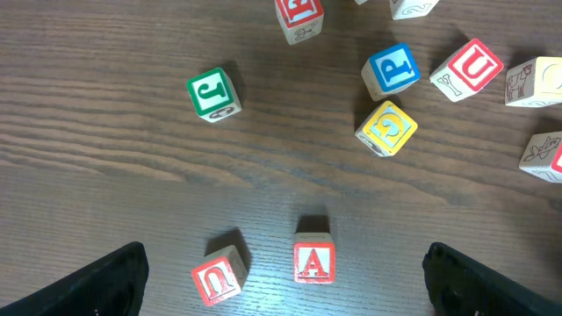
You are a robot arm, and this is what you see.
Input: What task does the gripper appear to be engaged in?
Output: It appears to be preparing to pick up or sort small lettered blocks.
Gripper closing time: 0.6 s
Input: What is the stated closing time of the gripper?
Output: 0.6 s
Input: depth from camera for the yellow cube at (x=386, y=128)
Answer in inches. Reply in plain English.
Output: Estimated at 8.2 inches.
Input: Could you estimate how far the surface at (x=498, y=185) is from the camera, in inches? Reply in plain English.
Output: Estimated at 9.1 inches.
Input: What distance separates the surface at (x=504, y=102) from the camera, in inches? Reply in plain English.
Output: 9.1 inches, roughly.
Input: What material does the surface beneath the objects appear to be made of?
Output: Wood, or a wood-grain material
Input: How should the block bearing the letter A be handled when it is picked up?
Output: It should be gripped gently on two opposite sides and lifted straight up.
Input: I need to know: is the surface at (x=530, y=301) over 5 inches from the camera? Answer yes or no.
Output: No
